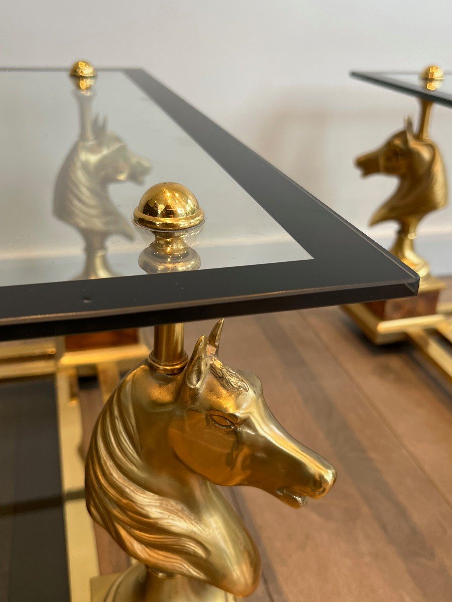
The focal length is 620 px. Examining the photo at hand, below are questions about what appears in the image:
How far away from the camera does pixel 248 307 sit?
1.17ft

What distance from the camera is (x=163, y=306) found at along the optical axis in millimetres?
339

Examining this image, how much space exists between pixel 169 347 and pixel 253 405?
84mm

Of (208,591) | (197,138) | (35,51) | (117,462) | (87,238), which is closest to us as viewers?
(87,238)

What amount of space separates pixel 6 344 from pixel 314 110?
89 centimetres

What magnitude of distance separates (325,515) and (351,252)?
0.55 metres

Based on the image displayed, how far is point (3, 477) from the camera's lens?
85 cm

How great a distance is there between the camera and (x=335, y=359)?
1.24 m

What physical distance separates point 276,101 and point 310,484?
1.15 m

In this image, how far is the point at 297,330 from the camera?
4.40ft

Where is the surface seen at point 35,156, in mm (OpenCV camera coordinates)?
(-199, -152, 646)

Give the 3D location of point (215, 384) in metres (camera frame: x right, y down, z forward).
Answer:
(-0.01, 0.06, 0.47)

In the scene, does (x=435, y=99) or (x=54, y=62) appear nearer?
(x=435, y=99)

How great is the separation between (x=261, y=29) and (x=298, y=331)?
2.20 feet

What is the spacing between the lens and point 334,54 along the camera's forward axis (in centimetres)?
144

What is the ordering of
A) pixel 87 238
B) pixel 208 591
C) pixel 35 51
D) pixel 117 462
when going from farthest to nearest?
pixel 35 51 > pixel 208 591 > pixel 117 462 > pixel 87 238

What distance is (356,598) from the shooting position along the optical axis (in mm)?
734

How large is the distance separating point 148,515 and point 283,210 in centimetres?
28

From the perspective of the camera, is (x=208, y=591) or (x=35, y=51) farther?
(x=35, y=51)

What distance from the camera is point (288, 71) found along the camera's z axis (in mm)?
1425

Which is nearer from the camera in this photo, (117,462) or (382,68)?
(117,462)

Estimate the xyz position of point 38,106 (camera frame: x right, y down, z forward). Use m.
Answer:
(-0.26, -0.27, 0.85)

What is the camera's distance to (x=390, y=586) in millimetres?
755
